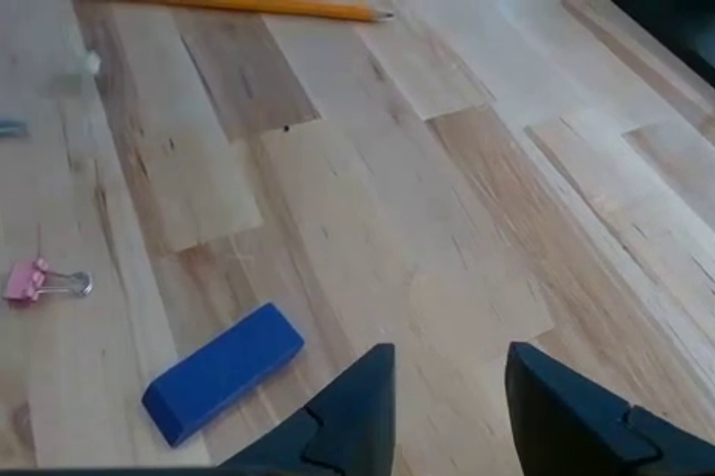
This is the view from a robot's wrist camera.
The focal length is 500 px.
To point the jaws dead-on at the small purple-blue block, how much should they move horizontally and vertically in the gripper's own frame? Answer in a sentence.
The lateral and vertical move bringing the gripper in line with the small purple-blue block is 7.8 cm left and 3.1 cm down.
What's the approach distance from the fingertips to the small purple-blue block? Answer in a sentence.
Moving straight along its axis, the tool tip reaches the level of the small purple-blue block after 3.5 cm.
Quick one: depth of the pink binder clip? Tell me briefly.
The pink binder clip sits 16.9 cm from the camera.
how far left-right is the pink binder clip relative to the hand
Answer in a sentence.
To line the gripper up with the pink binder clip, it needs to move 14.2 cm left.
